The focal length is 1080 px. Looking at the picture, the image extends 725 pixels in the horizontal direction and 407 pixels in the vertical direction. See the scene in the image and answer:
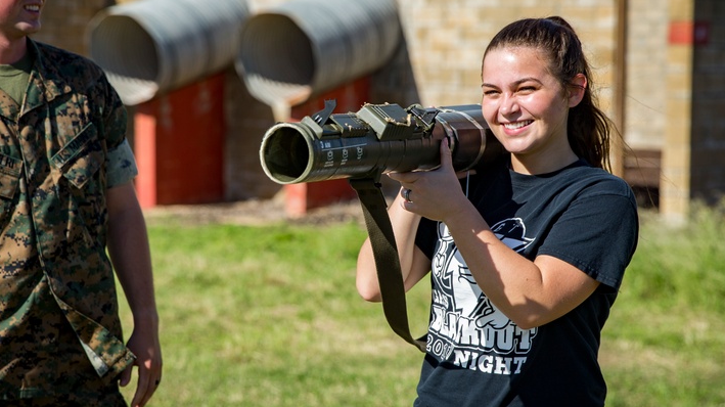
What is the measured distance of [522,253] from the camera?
7.36 ft

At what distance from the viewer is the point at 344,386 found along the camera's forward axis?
529 cm

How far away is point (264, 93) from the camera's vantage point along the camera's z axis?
34.8ft

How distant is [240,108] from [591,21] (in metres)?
3.98

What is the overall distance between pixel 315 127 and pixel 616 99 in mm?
8083

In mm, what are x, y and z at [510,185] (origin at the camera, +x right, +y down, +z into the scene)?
(323, -39, 2359)

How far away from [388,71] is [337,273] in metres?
3.92

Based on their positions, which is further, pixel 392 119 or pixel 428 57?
pixel 428 57

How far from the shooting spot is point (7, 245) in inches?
106

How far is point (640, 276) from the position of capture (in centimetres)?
704

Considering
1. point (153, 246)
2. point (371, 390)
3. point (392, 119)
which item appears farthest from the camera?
point (153, 246)

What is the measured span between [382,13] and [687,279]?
4793 mm

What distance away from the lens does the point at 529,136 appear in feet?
7.29

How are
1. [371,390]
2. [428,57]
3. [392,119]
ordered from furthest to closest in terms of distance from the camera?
[428,57]
[371,390]
[392,119]

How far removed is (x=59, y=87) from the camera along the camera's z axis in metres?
2.80

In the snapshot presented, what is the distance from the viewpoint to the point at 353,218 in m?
10.1

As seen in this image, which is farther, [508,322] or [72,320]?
[72,320]

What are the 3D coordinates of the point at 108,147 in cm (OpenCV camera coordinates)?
(-70, -15, 295)

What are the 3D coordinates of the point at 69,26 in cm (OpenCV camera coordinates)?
(-332, -201, 1213)

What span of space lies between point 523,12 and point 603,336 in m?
4.82

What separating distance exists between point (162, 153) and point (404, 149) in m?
9.42

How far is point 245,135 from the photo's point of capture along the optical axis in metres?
11.8

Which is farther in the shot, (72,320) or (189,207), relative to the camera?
(189,207)
